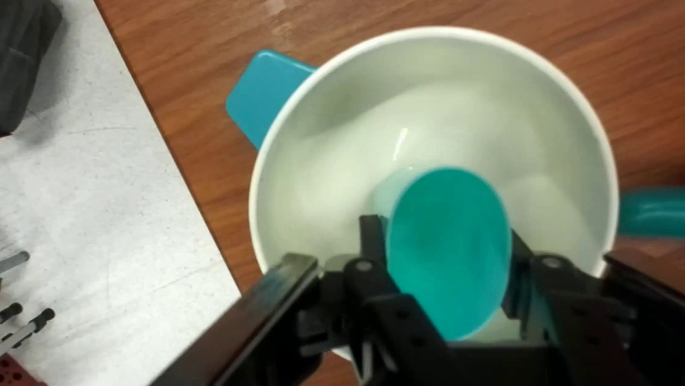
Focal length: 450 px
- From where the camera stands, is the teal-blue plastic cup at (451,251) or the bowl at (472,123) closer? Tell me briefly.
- I'd say the teal-blue plastic cup.
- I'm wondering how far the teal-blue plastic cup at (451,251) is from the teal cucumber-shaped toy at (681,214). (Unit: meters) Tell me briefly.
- Around 0.11 m.
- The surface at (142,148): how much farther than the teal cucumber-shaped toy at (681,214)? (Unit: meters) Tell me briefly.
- 0.82 m, approximately.
